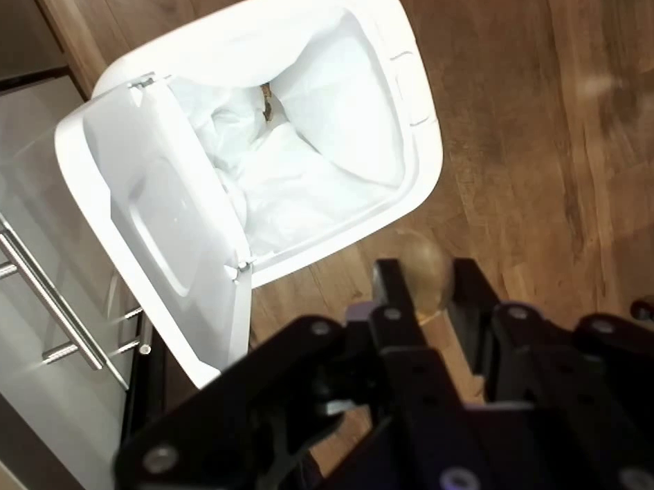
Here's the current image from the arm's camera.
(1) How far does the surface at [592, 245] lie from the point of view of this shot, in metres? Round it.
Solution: 1.66 m
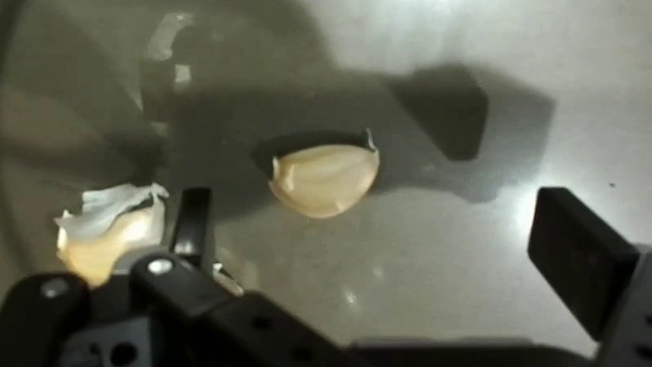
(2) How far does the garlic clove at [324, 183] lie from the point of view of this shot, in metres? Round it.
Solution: 0.17 m
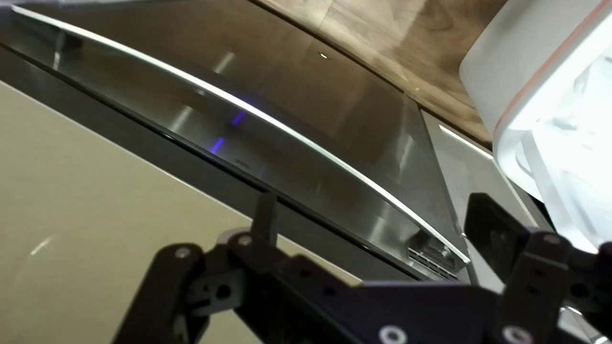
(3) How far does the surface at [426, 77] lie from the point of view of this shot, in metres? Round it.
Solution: 1.08 m
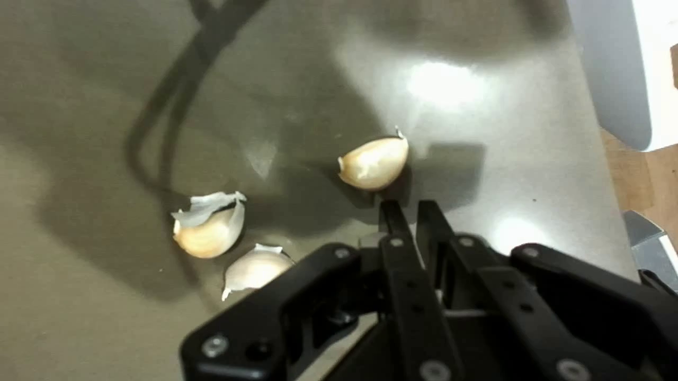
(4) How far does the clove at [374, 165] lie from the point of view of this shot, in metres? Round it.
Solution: 0.16 m
